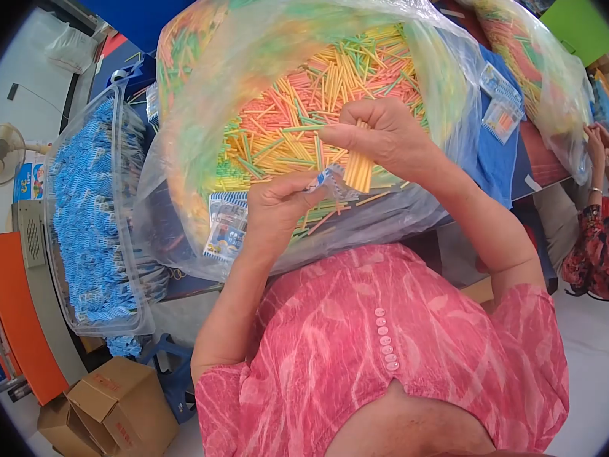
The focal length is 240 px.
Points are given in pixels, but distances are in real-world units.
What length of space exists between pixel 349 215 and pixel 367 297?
149mm

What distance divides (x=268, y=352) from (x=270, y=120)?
0.332 m

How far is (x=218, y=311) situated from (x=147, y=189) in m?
0.180

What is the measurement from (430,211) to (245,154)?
1.011ft

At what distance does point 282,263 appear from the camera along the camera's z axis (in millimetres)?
350

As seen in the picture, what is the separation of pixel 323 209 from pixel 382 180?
0.110 metres

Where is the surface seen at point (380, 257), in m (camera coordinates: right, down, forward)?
(0.109, 0.042, 0.326)

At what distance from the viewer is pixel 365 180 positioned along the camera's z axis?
0.684ft

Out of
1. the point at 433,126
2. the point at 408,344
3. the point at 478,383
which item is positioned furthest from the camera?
the point at 433,126

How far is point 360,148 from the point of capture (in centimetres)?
19.0

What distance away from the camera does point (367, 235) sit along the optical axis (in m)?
0.348

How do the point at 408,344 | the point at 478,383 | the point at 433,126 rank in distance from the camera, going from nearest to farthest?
1. the point at 478,383
2. the point at 408,344
3. the point at 433,126

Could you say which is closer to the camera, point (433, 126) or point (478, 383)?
point (478, 383)

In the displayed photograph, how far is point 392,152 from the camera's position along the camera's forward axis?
18.3 centimetres

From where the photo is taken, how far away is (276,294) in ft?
1.126

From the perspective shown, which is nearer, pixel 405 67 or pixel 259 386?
pixel 259 386

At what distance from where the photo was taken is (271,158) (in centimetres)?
35.7

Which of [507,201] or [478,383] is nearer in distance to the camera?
[478,383]

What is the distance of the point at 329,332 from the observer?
22.1 centimetres

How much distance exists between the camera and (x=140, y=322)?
0.861 ft

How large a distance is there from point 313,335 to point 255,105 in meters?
0.332

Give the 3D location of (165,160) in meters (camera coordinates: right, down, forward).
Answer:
(-0.168, -0.081, 0.237)

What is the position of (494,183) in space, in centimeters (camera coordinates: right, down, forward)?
(36.6, -8.9, 33.7)
